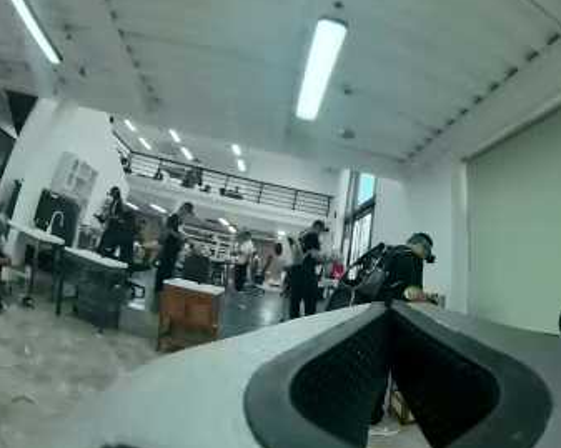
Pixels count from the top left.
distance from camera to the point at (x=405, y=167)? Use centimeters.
About 324.4 cm.
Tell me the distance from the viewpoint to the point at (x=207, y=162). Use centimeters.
About 576.1 cm.
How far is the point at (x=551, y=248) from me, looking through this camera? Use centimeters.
About 116.3 cm.
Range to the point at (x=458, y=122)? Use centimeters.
About 201.0 cm.
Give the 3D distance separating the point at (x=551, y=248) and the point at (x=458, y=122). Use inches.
About 62.5 in.
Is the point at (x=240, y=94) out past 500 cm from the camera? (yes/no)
No.
